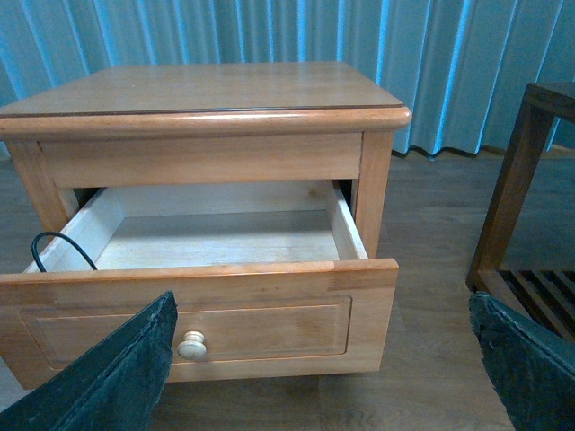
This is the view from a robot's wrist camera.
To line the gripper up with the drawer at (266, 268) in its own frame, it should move 2.7 centimetres left and 11.7 centimetres down.
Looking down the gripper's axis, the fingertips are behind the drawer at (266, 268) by 16.5 centimetres.
